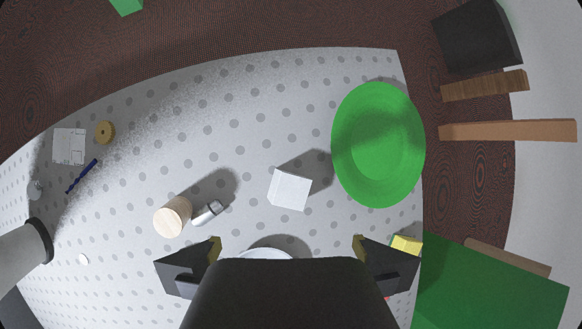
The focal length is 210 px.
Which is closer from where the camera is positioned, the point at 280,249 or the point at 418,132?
the point at 280,249

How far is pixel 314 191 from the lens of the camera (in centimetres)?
27.6

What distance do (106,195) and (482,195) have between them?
3.07 meters

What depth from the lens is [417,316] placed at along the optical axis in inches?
24.76

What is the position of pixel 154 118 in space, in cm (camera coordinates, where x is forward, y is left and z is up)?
(21.5, 17.2, 5.8)

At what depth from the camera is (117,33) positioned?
73.6 cm

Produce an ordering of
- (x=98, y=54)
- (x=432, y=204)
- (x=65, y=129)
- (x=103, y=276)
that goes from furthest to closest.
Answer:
(x=432, y=204) → (x=98, y=54) → (x=103, y=276) → (x=65, y=129)

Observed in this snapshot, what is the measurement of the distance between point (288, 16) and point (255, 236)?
4.049 feet

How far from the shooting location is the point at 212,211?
0.747 ft

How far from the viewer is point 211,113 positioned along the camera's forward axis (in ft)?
0.77

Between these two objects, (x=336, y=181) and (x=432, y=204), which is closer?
(x=336, y=181)

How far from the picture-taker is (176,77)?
21.8 cm

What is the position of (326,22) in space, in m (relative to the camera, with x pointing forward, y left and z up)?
(1.067, -0.223, 0.898)

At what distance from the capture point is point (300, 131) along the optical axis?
0.27 m

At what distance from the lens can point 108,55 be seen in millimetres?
740

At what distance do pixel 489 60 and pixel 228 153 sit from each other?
2004 mm

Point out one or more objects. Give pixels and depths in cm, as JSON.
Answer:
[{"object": "cylinder", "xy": [172, 216], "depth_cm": 17.9}, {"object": "card", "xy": [68, 146], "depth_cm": 17.4}, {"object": "coin", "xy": [83, 259], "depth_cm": 18.4}, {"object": "cube", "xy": [289, 190], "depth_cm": 22.7}, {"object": "plug", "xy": [206, 213], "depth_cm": 22.2}, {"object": "plate", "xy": [377, 144], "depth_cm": 29.4}]

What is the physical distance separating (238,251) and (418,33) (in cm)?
200.3
